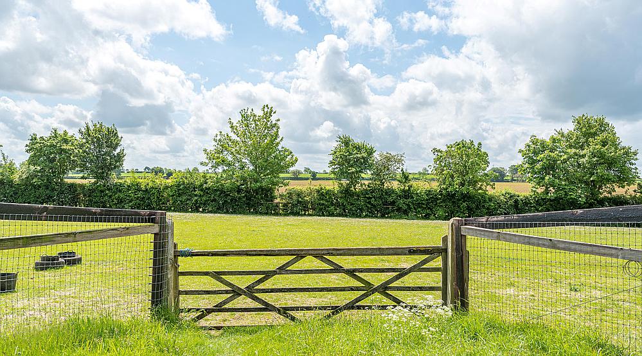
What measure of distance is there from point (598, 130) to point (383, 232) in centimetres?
1886

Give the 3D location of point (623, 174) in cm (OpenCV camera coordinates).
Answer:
(1738, -20, 2419)

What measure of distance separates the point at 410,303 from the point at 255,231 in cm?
1244

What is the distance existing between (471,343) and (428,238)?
12.1 meters

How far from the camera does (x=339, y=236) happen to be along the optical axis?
16.4 metres

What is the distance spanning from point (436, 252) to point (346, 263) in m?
5.11

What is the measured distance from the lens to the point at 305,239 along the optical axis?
15.4 m

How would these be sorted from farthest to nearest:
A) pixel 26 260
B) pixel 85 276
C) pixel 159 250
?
pixel 26 260, pixel 85 276, pixel 159 250

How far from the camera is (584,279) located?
8.61 metres

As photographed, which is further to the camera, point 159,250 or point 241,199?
point 241,199

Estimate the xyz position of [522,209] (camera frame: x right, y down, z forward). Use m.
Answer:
(11.87, 1.83, 24.72)

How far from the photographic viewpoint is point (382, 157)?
1113 inches

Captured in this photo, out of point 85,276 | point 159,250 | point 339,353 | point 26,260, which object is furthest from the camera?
point 26,260

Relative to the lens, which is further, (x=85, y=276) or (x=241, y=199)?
(x=241, y=199)

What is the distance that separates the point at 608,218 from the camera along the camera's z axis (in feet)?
16.9

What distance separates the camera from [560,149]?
26156 mm

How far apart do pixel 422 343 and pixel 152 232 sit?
333cm

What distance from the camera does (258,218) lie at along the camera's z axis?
23.8 meters

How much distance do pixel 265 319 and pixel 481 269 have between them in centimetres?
583

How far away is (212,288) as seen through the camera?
26.8 ft

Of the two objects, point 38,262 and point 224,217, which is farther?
point 224,217

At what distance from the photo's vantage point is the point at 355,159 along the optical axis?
27.4 metres

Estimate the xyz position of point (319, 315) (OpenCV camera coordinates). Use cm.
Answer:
(-2, 173, 530)
